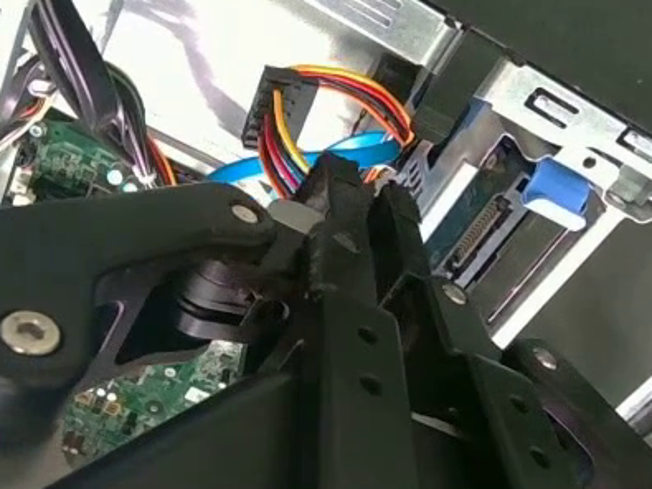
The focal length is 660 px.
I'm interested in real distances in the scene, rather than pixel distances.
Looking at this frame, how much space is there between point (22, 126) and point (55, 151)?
22 mm

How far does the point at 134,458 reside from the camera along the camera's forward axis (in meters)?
0.07

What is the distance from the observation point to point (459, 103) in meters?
0.15

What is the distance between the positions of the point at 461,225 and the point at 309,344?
0.11 m

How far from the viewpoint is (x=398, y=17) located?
0.14 metres

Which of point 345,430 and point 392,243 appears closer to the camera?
point 345,430

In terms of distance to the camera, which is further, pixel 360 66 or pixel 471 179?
pixel 360 66

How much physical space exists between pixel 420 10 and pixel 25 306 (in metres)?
0.10

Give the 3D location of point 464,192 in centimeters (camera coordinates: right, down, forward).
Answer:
(4.0, -1.5, 18.9)

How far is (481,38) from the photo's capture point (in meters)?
0.14

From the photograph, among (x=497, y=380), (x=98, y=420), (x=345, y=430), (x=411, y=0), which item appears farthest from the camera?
(x=98, y=420)

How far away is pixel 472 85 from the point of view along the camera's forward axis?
0.14 meters

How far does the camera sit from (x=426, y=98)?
0.15m

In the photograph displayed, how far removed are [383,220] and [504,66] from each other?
0.04 meters

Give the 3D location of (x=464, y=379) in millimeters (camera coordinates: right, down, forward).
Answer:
(21, 21, 101)

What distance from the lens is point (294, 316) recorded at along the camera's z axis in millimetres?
103

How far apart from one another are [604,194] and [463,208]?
0.04m

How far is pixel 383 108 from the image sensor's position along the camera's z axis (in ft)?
0.71

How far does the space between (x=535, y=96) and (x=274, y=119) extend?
0.212ft

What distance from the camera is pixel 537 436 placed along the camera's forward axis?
8.9 cm

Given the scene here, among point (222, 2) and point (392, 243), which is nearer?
point (392, 243)

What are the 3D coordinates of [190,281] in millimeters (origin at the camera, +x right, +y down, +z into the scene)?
(-22, 6, 107)

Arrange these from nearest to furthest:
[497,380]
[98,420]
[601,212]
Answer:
[497,380]
[601,212]
[98,420]
